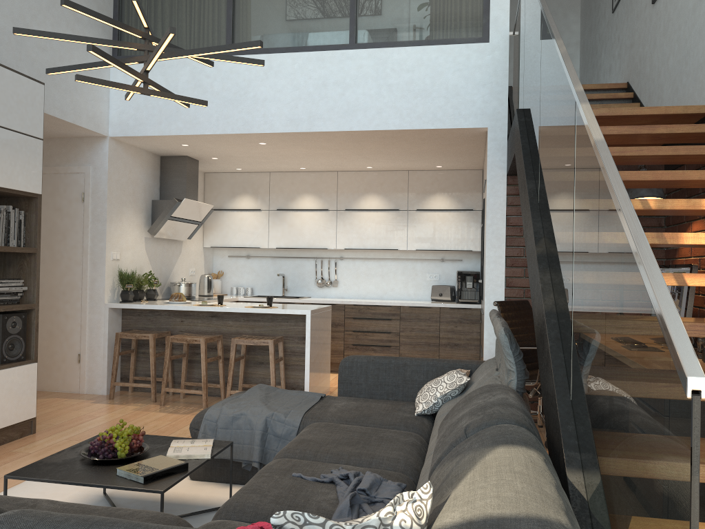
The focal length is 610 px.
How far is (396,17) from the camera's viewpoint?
5229mm

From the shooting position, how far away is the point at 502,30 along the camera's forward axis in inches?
197

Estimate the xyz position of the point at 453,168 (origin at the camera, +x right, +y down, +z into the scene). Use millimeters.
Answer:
(1162, -1107, 7034)

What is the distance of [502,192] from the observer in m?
4.99

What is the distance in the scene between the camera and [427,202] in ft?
23.6

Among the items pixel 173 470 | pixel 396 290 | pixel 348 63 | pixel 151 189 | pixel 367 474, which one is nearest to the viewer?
pixel 367 474

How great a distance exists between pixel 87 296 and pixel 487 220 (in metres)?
3.71

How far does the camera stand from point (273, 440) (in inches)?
129

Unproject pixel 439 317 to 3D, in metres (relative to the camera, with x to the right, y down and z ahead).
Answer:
(0.98, 0.59, 6.87)

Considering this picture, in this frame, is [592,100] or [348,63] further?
[592,100]

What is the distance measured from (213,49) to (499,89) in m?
3.02

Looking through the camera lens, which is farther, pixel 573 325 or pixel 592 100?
pixel 592 100

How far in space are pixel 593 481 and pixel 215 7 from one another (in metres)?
5.29

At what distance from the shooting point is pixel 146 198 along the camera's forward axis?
6361mm

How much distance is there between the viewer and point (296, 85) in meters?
5.34

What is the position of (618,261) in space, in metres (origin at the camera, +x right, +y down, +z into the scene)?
(0.57, -0.01, 1.30)

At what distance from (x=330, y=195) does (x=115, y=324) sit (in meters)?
2.92

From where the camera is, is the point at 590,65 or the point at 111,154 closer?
the point at 111,154

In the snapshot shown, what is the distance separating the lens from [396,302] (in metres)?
6.96

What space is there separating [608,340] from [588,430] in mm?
340

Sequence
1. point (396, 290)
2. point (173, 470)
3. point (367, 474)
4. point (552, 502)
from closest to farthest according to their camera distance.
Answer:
1. point (552, 502)
2. point (367, 474)
3. point (173, 470)
4. point (396, 290)

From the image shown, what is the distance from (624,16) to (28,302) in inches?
238

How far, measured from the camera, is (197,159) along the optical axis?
6.79 m
